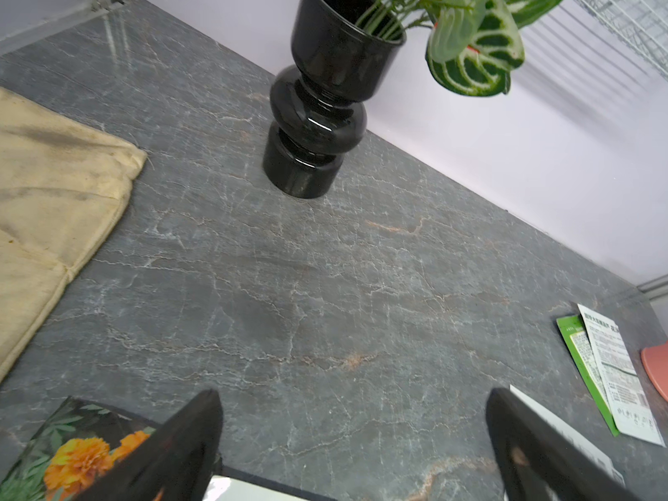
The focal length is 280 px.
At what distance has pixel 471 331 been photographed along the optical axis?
34.6cm

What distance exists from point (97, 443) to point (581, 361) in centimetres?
55.1

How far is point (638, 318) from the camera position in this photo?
54.3 centimetres

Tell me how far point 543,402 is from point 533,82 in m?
0.423

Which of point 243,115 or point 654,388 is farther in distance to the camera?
point 654,388

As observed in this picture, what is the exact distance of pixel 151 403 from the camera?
202mm

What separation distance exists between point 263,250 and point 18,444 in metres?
0.192

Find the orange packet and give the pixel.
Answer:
(74, 456)

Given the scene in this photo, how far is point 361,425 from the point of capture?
0.245m

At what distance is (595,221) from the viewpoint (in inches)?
21.32

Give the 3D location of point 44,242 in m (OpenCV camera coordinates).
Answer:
(-0.211, -0.005, 0.217)

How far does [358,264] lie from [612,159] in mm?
495

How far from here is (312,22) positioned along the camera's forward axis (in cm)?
21.8

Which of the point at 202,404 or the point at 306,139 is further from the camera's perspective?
the point at 306,139

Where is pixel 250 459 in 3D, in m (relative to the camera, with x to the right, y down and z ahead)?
(-0.059, 0.140, 0.206)

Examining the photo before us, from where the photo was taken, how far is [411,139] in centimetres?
50.0

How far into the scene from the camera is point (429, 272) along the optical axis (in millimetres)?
370
